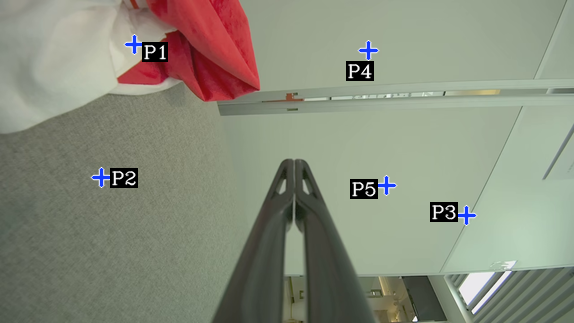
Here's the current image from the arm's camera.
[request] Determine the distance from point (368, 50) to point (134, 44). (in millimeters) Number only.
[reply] 598
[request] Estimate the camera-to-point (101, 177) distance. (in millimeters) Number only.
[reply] 156
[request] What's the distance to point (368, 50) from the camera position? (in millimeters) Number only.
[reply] 604
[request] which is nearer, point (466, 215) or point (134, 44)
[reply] point (134, 44)
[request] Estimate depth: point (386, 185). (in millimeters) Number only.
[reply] 853
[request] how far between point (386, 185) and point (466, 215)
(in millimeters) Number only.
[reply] 428
